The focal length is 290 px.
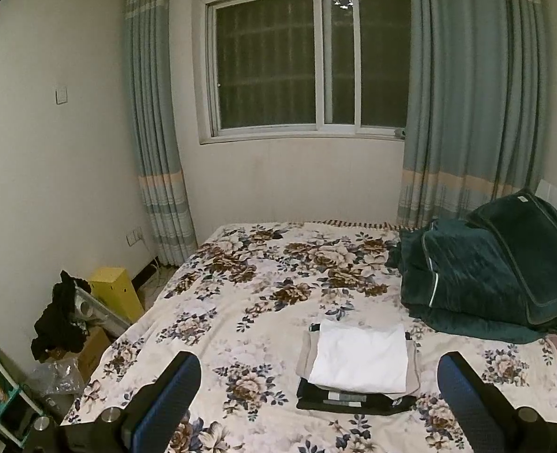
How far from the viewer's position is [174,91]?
5.578 feet

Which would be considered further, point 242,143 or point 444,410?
point 242,143

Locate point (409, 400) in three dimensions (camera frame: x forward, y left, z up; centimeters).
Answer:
(51.7, -28.9, -38.9)

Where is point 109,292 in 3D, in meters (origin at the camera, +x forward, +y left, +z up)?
(1.435, 0.993, -0.339)

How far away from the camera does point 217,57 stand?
5.389 feet

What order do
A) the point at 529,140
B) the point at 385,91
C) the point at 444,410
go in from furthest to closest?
the point at 385,91, the point at 529,140, the point at 444,410

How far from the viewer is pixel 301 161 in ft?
5.341

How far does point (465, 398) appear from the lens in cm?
7.7

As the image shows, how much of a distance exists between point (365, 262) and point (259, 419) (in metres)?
0.754

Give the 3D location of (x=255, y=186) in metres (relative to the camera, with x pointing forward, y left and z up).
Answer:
(1.797, 0.144, 0.251)

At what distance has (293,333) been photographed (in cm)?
82.4

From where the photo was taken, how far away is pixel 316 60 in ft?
4.738

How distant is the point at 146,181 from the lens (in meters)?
1.930

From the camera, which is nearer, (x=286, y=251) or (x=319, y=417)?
(x=319, y=417)

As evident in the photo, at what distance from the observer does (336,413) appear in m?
0.560

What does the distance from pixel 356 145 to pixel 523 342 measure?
122.4 cm

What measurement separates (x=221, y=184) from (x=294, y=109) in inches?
26.58

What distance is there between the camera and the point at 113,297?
1438mm

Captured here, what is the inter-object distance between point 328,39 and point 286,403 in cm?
169.7

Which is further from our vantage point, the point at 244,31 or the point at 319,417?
the point at 244,31

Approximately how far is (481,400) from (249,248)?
4.192 feet

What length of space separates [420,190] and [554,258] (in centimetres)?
81.1

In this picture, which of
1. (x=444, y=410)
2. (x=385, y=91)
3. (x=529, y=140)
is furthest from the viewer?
(x=385, y=91)
